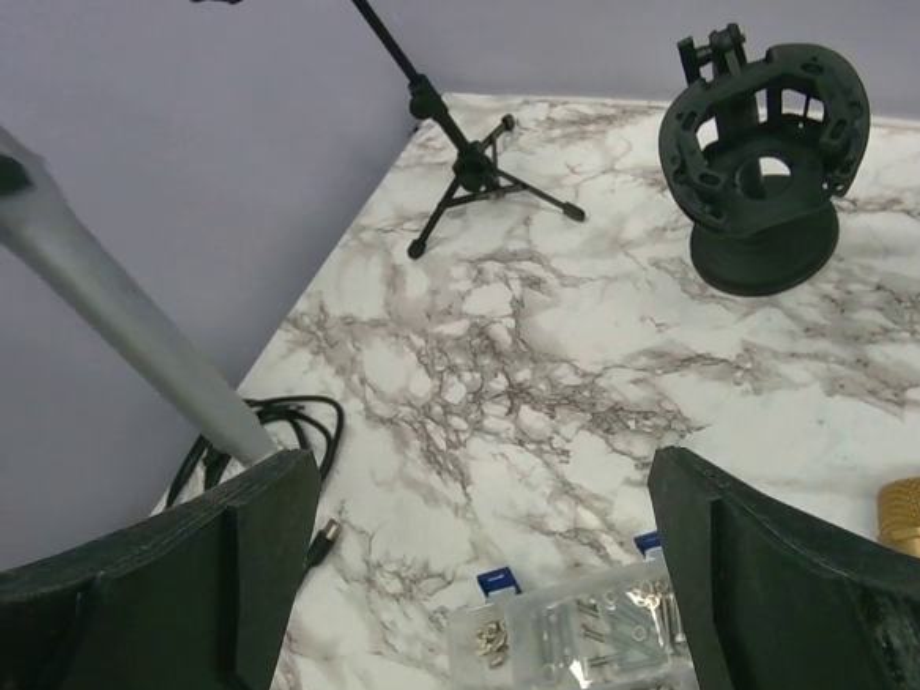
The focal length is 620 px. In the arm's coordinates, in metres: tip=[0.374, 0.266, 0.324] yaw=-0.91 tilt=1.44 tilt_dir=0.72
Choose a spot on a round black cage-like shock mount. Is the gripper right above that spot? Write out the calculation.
Round black cage-like shock mount: pixel (761, 140)
Where the gripper would land: (715, 645)
Offset right in the picture ≈ 0.101 m
Offset up in the picture ≈ 0.250 m
Picture right, in the arm's axes = (cos(yaw), sin(yaw)) = (cos(-0.91), sin(-0.91)) = (0.614, -0.790)
Picture up, in the arm's axes = (-sin(yaw), cos(yaw)) = (0.790, 0.614)
Move = offset right × picture right + offset up × picture up = 0.101 × (0.614, -0.790) + 0.250 × (0.790, 0.614) = (0.260, 0.074) m
Goal = tip + move = (0.374, 0.266) + (0.260, 0.074) = (0.634, 0.340) m
Length of the move = √(0.260² + 0.074²) = 0.270 m
Lined up (within 0.02 m)? 0.270 ≥ 0.02, so no
